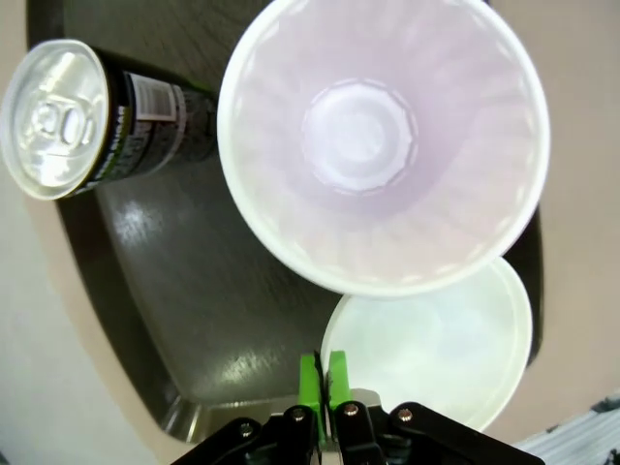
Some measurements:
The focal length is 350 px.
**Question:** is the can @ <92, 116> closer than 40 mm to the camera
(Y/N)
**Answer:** N

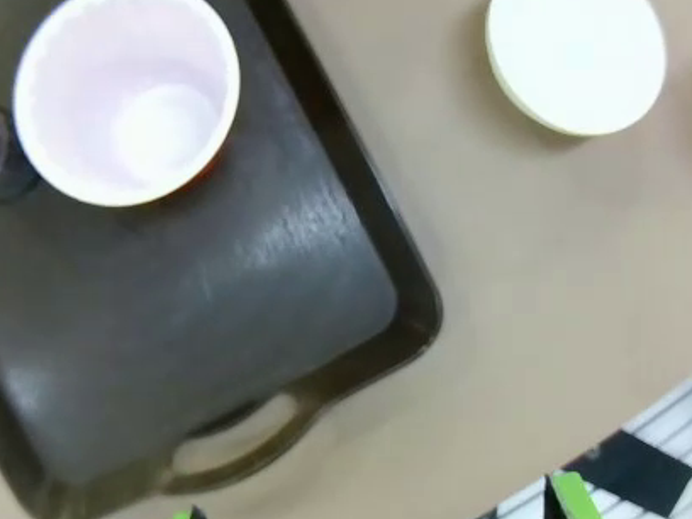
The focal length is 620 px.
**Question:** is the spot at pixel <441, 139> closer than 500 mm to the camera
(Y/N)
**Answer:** Y

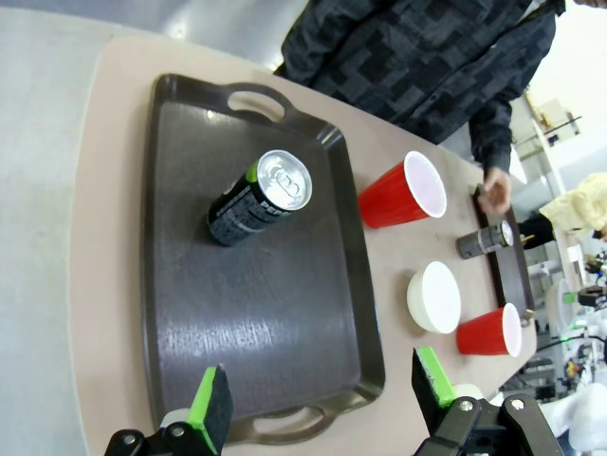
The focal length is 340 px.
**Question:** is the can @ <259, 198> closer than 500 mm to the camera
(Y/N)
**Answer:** Y

